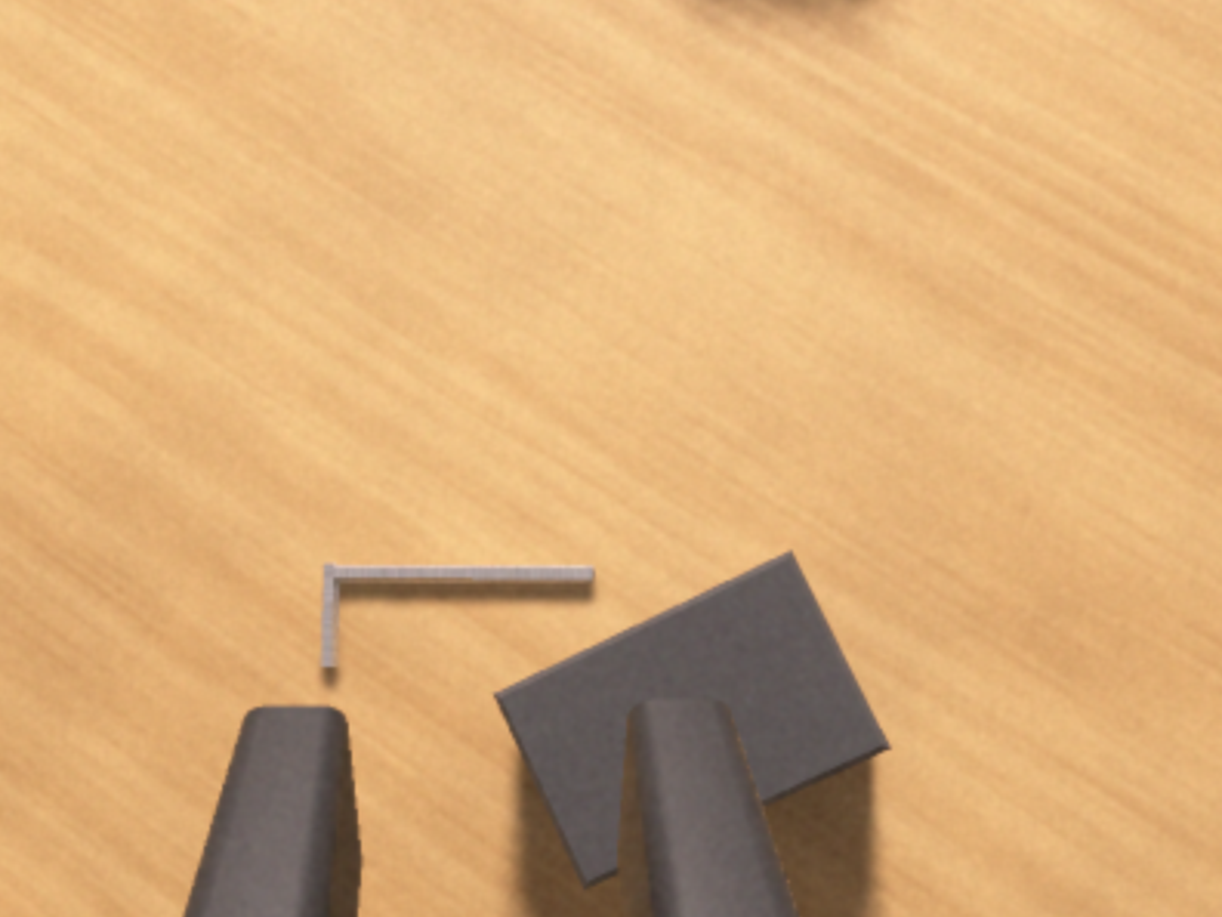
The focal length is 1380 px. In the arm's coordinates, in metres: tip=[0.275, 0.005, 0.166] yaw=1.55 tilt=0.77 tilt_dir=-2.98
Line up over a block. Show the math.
Block: pixel (677, 656)
Where the gripper would land if it went straight down: (595, 749)
Offset right in the picture ≈ 0.012 m
Offset up in the picture ≈ 0.013 m
Picture right, in the arm's axes = (cos(yaw), sin(yaw)) = (cos(1.55), sin(1.55)) = (0.021, 1.000)
Picture up, in the arm's axes = (-sin(yaw), cos(yaw)) = (-1.000, 0.021)
Move = offset right * picture right + offset up * picture up = 0.012 * (0.021, 1.000) + 0.013 * (-1.000, 0.021) = (-0.013, 0.012) m
Target = tip + move = (0.275, 0.005) + (-0.013, 0.012) = (0.262, 0.017) m
Length of the move = sqrt((-0.013)^2 + 0.012^2) = 0.018 m
Lined up already (within 0.02 m)? 0.018 < 0.02, so yes
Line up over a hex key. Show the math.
Hex key: pixel (427, 575)
Where the gripper would land if it went straight down: (595, 749)
Offset right in the picture ≈ -0.031 m
Offset up in the picture ≈ 0.028 m
Picture right, in the arm's axes = (cos(yaw), sin(yaw)) = (cos(1.55), sin(1.55)) = (0.021, 1.000)
Picture up, in the arm's axes = (-sin(yaw), cos(yaw)) = (-1.000, 0.021)
Move = offset right * picture right + offset up * picture up = -0.031 * (0.021, 1.000) + 0.028 * (-1.000, 0.021) = (-0.029, -0.030) m
Target = tip + move = (0.275, 0.005) + (-0.029, -0.030) = (0.246, -0.025) m
Length of the move = sqrt((-0.029)^2 + (-0.030)^2) = 0.042 m
Lined up already (within 0.02 m)? 0.042 >= 0.02, so no
